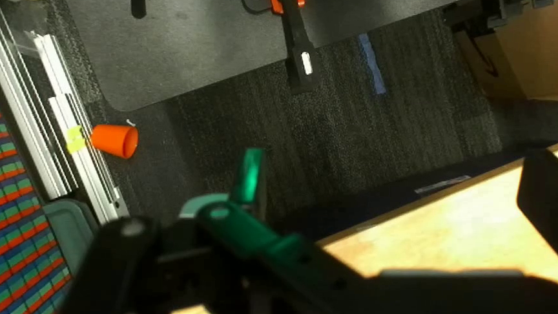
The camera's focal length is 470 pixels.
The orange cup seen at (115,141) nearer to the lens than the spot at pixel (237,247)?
No.
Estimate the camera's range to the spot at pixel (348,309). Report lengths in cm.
7.7 centimeters.
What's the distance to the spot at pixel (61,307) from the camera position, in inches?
3.5 inches.
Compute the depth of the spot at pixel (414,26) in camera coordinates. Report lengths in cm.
126.4 centimeters.
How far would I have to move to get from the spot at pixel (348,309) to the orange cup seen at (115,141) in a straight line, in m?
1.150 meters.
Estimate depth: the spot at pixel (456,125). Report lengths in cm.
130.3 centimeters.
